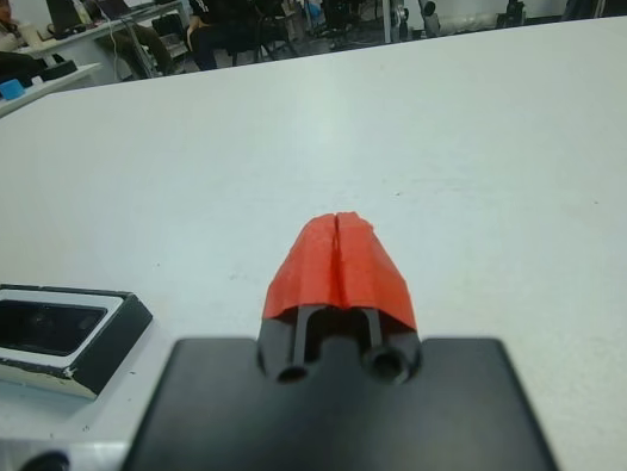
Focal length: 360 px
In this picture, how far from the camera is the box @ (50,335) in centimeters? Number only.

18.1

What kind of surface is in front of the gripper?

A white tabletop

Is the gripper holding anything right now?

No, its fingertips are closed together with no object between them.

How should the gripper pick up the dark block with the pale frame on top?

Open the fingers, lower them over two opposite sides of the block, and squeeze gently before lifting.

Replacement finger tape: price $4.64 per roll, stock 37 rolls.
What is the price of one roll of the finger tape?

$4.64

